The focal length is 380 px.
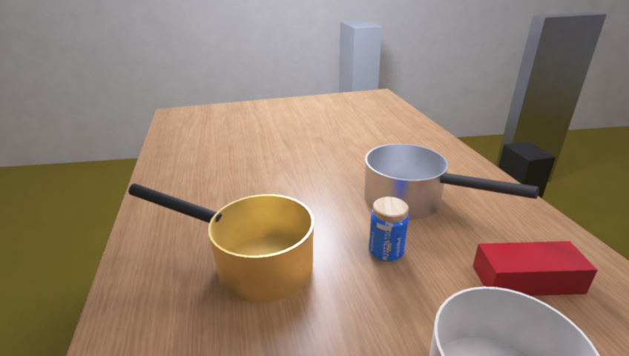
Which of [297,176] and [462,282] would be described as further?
[297,176]

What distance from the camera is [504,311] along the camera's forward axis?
505 mm

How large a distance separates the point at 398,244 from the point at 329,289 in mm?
141

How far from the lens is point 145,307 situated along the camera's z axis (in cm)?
59.6

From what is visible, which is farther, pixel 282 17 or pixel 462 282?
pixel 282 17

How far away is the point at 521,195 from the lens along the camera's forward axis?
663mm

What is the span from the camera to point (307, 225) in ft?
2.200

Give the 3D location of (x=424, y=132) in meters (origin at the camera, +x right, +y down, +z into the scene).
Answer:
(0.338, -0.140, 1.178)

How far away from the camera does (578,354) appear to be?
1.435 ft

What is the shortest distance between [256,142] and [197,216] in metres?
0.514

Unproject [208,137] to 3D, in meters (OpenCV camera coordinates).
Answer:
(-0.322, -0.123, 1.168)

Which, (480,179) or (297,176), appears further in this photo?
(297,176)

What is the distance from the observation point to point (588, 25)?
212.5cm

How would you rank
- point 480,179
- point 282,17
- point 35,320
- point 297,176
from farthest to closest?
point 282,17 → point 35,320 → point 297,176 → point 480,179

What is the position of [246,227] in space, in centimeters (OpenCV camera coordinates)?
(-12.7, 9.2, 71.6)

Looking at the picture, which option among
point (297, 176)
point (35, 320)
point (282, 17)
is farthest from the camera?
point (282, 17)

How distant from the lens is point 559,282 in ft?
1.938

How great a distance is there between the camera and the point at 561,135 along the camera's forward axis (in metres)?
2.467

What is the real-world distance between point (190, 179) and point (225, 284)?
0.406m

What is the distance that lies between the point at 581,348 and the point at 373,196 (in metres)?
0.438

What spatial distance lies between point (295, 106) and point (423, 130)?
0.473 meters

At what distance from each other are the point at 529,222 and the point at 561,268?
20.3cm

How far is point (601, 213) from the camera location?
231.7 cm
